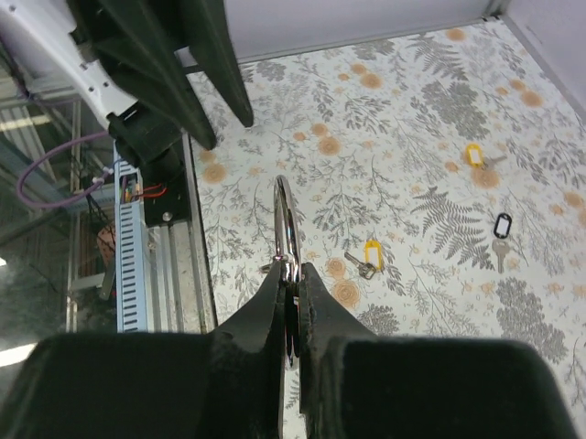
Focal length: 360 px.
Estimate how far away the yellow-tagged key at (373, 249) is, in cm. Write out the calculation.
True span ≈ 3.8 cm
Edges: (373, 240), (373, 265)
Span in pixels = 265 - 240 = 25 px
Depth = focal length × true span / span in pixels = 360 × 3.8 / 25 = 54.7 cm
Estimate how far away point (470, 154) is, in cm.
61.3
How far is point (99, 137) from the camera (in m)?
0.64
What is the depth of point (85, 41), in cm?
19.2
